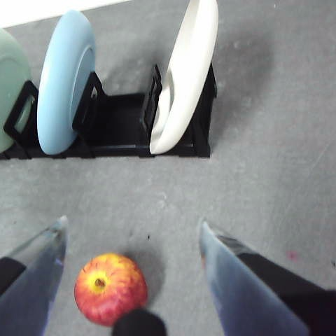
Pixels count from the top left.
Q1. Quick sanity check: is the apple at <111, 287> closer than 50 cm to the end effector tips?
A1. yes

